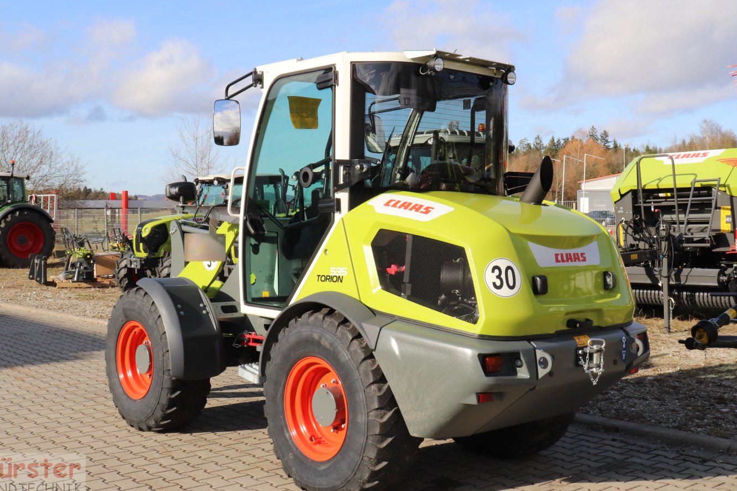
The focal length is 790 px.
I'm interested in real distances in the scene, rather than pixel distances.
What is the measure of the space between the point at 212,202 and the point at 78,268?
3.59 metres

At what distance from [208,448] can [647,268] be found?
25.1 ft

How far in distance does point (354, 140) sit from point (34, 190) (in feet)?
124

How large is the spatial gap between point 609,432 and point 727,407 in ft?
4.07

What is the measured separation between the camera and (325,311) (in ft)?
14.7

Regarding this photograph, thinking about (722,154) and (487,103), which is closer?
(487,103)

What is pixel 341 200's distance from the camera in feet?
15.4

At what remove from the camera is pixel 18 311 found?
13.5 m

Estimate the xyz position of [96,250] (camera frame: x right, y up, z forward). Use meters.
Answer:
(-8.10, -0.14, 23.73)

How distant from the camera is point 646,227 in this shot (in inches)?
457

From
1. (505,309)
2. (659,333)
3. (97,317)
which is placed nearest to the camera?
(505,309)

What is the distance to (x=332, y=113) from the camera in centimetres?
476

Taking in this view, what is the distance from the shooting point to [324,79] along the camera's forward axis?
4.83m

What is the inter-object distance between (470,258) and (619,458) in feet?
7.33

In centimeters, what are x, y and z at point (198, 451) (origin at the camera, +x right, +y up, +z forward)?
(-116, -140, 544)

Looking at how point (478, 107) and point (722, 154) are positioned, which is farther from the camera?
point (722, 154)

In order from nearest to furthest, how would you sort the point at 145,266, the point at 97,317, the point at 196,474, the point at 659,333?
the point at 196,474 → the point at 659,333 → the point at 97,317 → the point at 145,266

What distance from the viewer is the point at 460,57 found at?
4863 mm

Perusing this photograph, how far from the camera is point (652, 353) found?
28.3 ft

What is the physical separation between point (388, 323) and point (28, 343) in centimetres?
738

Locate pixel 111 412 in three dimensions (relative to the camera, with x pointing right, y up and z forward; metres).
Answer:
(-2.08, -1.35, 6.47)

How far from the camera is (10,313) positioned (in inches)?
517
